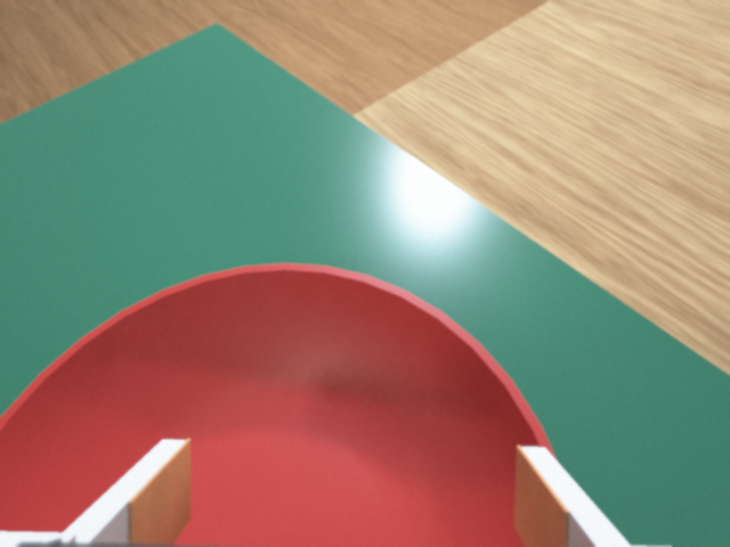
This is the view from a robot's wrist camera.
the surface at x=630, y=254 vs the bowl at x=280, y=416 nearer: the bowl at x=280, y=416
the surface at x=169, y=140 vs the surface at x=134, y=254 nearer: the surface at x=134, y=254
the surface at x=574, y=25 vs the surface at x=201, y=285 nearer: the surface at x=201, y=285
